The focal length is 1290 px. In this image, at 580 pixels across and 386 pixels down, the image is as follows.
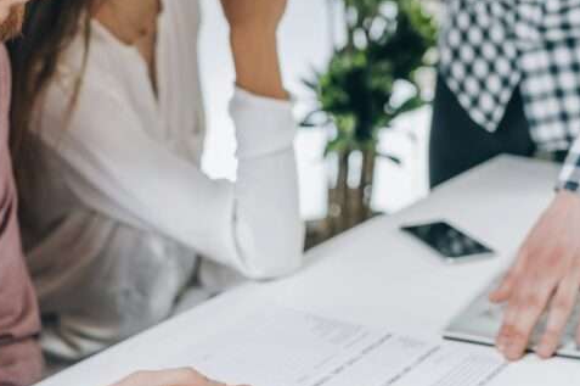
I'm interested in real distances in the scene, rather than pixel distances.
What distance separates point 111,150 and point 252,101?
0.58ft

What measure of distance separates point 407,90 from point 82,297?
1.92m

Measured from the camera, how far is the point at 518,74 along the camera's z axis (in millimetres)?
1844

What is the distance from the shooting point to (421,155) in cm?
338

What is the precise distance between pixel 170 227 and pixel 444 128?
2.07ft

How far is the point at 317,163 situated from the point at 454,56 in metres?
1.01

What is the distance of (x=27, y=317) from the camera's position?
4.83 feet

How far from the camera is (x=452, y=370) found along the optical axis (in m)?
1.20

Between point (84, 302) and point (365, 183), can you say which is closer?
point (84, 302)

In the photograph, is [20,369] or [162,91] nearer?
[20,369]

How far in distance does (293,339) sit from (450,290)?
0.70 ft

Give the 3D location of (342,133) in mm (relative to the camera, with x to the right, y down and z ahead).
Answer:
(98, -112, 2402)

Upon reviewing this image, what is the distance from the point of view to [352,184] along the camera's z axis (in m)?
2.62

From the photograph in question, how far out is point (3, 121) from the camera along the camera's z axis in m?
1.36

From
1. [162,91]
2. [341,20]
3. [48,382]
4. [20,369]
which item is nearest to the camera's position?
[48,382]

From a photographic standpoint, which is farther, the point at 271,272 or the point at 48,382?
the point at 271,272

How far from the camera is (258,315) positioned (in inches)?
53.1

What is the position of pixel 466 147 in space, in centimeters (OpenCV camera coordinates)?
(27, -7, 198)

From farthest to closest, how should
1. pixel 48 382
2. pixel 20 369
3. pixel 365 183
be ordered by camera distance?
pixel 365 183, pixel 20 369, pixel 48 382

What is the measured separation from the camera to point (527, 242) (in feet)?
4.47

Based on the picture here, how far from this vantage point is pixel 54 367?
164 centimetres

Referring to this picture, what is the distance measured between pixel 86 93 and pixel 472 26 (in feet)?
2.11

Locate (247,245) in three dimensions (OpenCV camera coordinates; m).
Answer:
(-0.05, 0.06, 1.44)
